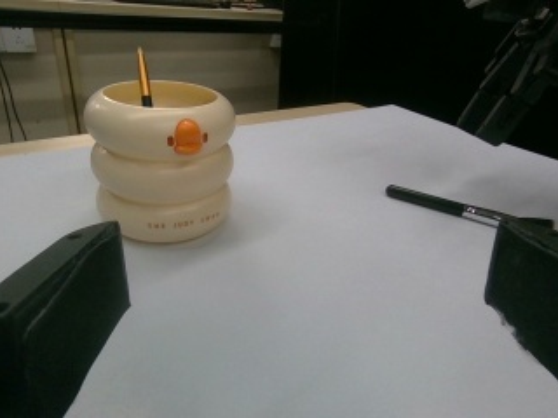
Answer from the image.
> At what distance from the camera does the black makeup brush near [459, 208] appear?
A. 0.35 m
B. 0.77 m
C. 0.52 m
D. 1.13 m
A
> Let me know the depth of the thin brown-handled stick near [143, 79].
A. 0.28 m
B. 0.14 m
A
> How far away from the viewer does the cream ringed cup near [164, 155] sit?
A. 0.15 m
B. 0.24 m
B
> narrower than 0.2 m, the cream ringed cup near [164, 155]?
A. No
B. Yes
B
